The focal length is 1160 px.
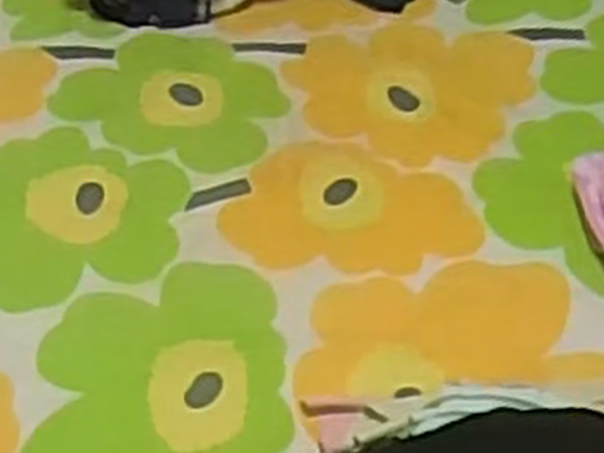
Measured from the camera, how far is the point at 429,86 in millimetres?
1500

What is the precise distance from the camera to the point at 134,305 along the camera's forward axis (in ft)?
3.999

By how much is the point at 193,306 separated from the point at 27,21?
589 mm

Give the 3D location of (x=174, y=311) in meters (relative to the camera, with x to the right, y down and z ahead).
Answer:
(-0.134, 0.089, 1.212)

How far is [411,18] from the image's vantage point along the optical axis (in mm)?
1617

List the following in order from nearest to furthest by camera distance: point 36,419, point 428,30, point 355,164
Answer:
point 36,419, point 355,164, point 428,30

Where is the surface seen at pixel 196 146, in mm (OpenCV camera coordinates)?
(-128, -97, 1402)

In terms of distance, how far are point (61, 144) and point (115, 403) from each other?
40.2 centimetres

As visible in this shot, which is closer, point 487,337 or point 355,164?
point 487,337

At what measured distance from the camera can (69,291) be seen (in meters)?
1.222

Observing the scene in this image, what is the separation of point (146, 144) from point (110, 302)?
0.259 meters

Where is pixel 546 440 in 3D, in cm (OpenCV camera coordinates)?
(21.7, 19.0, 105.4)

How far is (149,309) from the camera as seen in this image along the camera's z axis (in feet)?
3.975

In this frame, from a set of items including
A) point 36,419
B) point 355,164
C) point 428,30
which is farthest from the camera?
point 428,30

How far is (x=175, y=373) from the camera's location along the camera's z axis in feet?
3.797

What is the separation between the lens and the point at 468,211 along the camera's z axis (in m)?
1.324

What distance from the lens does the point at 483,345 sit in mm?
1208

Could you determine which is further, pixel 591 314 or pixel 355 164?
pixel 355 164

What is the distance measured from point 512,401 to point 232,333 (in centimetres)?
29.1

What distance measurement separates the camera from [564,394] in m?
1.098

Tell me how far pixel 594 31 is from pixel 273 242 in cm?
59.6

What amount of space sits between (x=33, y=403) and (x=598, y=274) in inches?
23.53
